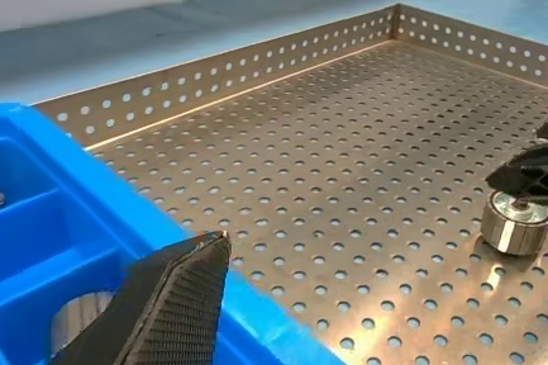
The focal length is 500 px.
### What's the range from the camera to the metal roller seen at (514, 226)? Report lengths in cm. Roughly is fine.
That's 26 cm.

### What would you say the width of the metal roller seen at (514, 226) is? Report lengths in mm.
Best guess: 34 mm.

